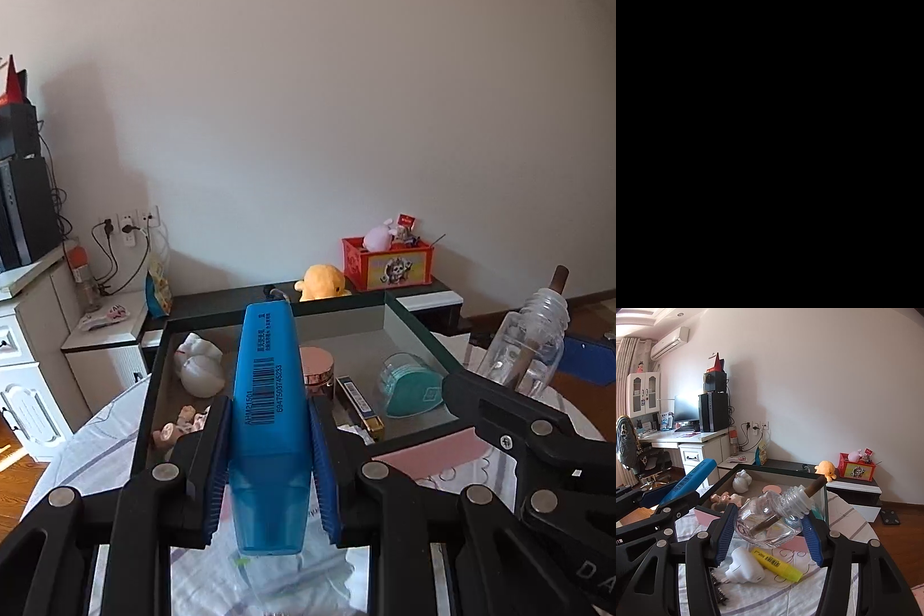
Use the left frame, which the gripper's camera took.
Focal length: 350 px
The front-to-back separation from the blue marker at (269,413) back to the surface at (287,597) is 0.06 meters.
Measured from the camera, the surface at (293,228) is 1.36 meters away.
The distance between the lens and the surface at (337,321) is 0.43 meters.
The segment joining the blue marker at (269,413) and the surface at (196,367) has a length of 0.24 meters.
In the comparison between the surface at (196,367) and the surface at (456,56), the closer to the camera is the surface at (196,367).
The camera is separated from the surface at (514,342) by 0.12 meters.
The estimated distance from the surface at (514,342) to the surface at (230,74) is 1.34 meters.
